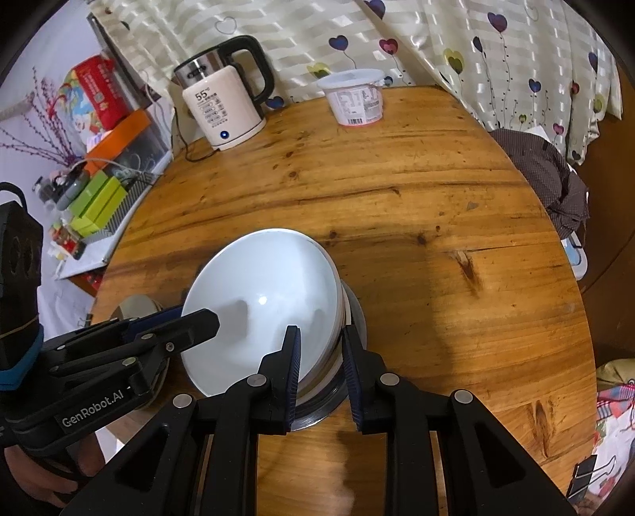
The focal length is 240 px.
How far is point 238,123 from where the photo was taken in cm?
43.4

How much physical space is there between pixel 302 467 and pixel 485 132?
493mm

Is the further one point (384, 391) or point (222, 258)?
point (222, 258)

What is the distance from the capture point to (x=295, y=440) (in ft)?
0.51

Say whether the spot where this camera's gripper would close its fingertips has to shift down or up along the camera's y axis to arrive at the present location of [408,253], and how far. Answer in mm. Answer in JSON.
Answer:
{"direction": "up", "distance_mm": 51}

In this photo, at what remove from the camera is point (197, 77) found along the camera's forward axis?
335 millimetres

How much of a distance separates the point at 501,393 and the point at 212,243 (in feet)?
1.17

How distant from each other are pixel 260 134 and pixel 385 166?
0.32m

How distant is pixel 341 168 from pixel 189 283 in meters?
0.25

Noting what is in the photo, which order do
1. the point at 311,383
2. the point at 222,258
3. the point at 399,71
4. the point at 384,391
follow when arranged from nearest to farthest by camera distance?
the point at 384,391 < the point at 311,383 < the point at 222,258 < the point at 399,71

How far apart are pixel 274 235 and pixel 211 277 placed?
5.7 cm

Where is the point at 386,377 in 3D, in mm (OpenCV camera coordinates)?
(24, 38, 78)

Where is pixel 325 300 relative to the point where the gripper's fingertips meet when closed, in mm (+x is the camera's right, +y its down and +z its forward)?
(4, -18, 16)

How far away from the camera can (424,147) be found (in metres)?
0.29

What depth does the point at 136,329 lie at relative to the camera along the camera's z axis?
126 mm

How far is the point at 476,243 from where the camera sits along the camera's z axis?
0.644ft

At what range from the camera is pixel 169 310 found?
0.482 feet

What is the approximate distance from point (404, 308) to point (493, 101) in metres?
0.67

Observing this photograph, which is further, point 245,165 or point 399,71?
point 399,71

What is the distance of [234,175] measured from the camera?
1.269ft

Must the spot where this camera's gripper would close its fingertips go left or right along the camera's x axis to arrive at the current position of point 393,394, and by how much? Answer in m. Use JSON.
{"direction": "right", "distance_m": 0.024}

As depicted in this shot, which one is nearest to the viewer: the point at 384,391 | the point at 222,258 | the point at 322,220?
the point at 384,391

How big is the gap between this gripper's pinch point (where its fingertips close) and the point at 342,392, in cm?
4.1

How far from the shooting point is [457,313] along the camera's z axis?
171mm

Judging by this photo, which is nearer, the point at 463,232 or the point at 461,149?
the point at 463,232

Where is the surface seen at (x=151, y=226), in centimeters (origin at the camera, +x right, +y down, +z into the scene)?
(-32.8, -8.5, 39.9)

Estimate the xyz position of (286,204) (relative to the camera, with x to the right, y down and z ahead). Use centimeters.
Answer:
(-3.8, -8.2, 29.9)
